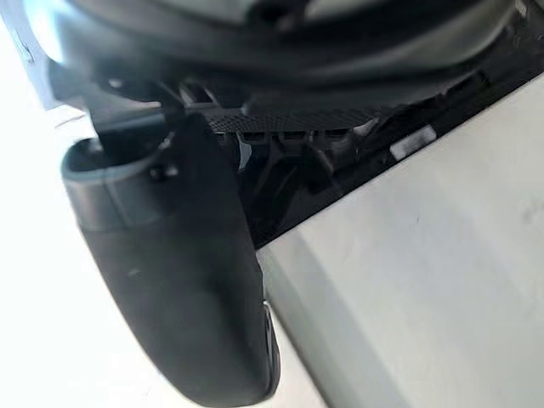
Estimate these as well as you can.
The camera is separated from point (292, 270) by 178 mm.
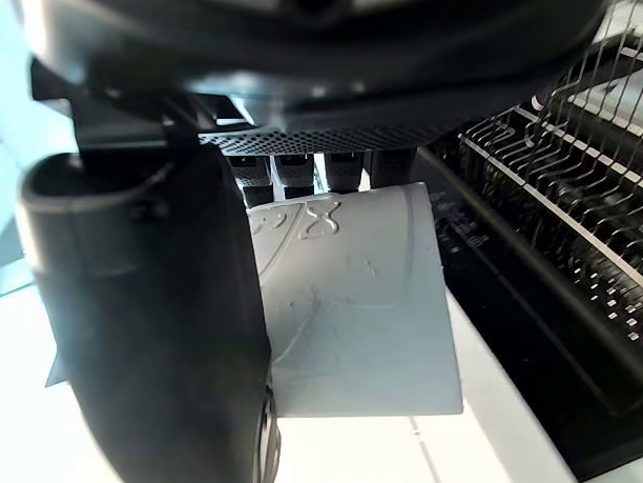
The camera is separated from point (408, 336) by 81 mm.
